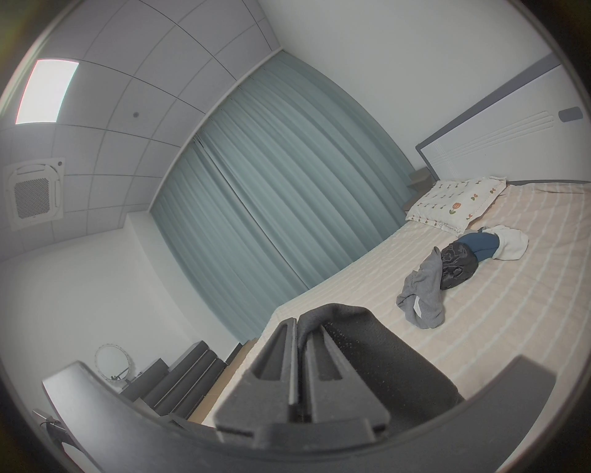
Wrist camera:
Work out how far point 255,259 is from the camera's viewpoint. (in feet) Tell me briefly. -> 6.3 feet, roughly.
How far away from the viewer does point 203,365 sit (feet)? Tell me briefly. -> Somewhere near 5.4 feet.
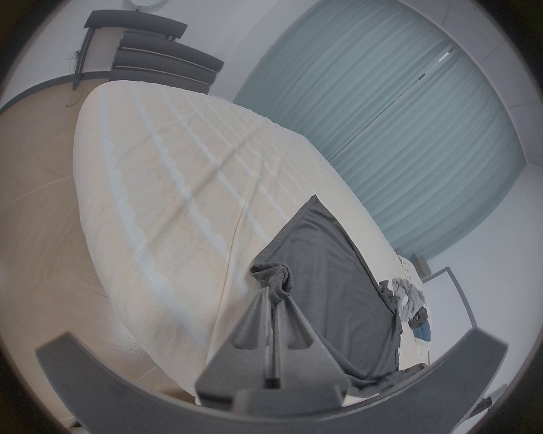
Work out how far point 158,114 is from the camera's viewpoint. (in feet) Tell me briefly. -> 0.7 feet, roughly.
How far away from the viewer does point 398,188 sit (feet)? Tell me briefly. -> Somewhere near 4.0 feet.
